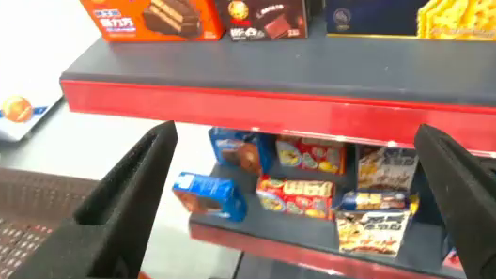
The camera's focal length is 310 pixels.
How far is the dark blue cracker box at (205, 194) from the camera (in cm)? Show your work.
Physical span ≈ 14.9 cm
Edge pixels: (172, 188), (245, 203)
Apparent span = √((245 - 172)² + (203 - 188)²) = 75 px
Depth = focal length · physical span / apparent span = 310 · 14.9 / 75 = 61.6 cm
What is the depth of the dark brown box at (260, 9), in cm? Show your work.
Physical span ≈ 9.2 cm
Edge pixels: (218, 9), (306, 9)
Apparent span = 306 - 218 = 88 px
Depth = focal length · physical span / apparent span = 310 · 9.2 / 88 = 32.4 cm
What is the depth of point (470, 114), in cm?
24.3
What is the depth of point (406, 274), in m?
0.552
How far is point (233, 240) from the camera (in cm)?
64.9
